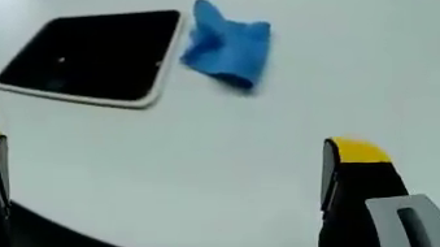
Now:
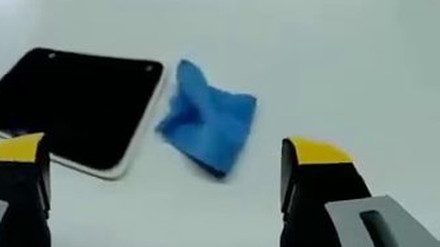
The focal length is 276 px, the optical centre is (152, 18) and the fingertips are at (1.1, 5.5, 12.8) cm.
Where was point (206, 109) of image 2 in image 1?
[226, 34]
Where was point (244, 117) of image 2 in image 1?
[262, 38]
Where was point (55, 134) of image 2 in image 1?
[81, 81]
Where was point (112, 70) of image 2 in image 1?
[131, 24]
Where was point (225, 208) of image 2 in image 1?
[257, 120]
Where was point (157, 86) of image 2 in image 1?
[177, 28]
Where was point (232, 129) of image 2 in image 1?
[253, 47]
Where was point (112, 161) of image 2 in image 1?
[141, 92]
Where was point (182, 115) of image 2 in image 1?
[203, 43]
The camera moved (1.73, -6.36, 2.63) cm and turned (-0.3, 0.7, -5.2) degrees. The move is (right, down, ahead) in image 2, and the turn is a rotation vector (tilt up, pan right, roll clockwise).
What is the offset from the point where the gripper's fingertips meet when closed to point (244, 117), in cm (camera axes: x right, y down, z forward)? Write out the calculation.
Match in image 1: (262, 38)
Lens distortion: too large to triangulate
Depth by eye ≈ 23.5 cm
Right of the camera ≈ 8.6 cm
Down from the camera ≈ 9.2 cm
Offset = (right, down, depth) - fingertips = (8.6, 9.2, 23.5) - (1.1, 5.5, 12.8) = (7.5, 3.7, 10.7) cm
Is that point where the fingertips would close? no
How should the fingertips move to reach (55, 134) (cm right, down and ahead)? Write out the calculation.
Match in image 1: (81, 81)
Lens distortion: too large to triangulate
Depth by eye ≈ 25.8 cm
Right of the camera ≈ -10.2 cm
Down from the camera ≈ 12.2 cm
Offset = (right, down, depth) - fingertips = (-10.2, 12.2, 25.8) - (1.1, 5.5, 12.8) = (-11.3, 6.7, 13.0) cm
Is that point where the fingertips would close? no
